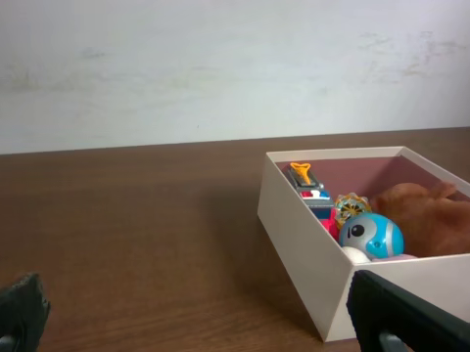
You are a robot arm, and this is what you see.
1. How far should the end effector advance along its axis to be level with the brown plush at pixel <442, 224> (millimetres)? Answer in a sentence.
The approach depth from the fingertips to the brown plush at pixel <442, 224> is about 176 mm.
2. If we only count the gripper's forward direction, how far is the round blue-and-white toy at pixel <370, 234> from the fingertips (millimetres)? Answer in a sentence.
Along the tool axis, the round blue-and-white toy at pixel <370, 234> sits beyond the tool tip by 172 mm.
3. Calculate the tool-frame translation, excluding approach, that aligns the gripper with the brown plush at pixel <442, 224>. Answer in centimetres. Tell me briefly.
Move 22.7 cm to the right and 9.9 cm down.
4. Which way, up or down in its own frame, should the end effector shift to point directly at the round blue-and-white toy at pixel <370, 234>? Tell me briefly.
It's down.
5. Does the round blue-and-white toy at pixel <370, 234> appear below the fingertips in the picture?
No.
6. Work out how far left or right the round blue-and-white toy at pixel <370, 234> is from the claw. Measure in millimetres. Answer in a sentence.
Taken left-right from the claw, the round blue-and-white toy at pixel <370, 234> is located 159 mm to the right.
